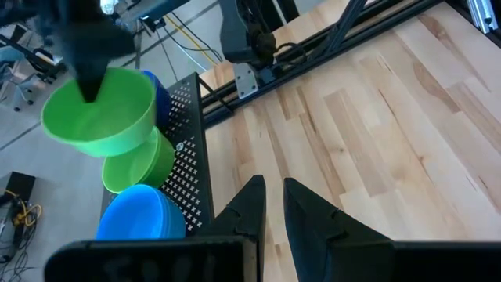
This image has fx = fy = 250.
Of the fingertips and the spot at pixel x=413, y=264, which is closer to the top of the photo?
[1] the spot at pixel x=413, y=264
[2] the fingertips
[2] the fingertips

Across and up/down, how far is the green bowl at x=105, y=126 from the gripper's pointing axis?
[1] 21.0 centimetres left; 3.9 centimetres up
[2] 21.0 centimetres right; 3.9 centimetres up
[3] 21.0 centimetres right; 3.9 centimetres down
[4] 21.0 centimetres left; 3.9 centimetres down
[4] 21.0 centimetres left; 3.9 centimetres down

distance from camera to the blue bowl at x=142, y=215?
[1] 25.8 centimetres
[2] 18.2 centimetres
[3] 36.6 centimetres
[3] 36.6 centimetres

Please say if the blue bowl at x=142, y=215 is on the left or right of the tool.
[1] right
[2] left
[2] left

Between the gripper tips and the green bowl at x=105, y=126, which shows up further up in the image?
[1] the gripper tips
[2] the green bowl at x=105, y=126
[2] the green bowl at x=105, y=126

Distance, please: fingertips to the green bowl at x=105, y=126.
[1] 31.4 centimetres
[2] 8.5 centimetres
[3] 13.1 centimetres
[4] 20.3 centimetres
[1] 31.4 centimetres

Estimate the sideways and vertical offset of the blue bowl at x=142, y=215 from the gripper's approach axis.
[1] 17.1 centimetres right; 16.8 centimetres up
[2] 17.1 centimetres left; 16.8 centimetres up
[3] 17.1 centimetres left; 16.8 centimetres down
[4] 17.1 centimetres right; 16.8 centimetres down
[3] 17.1 centimetres left; 16.8 centimetres down

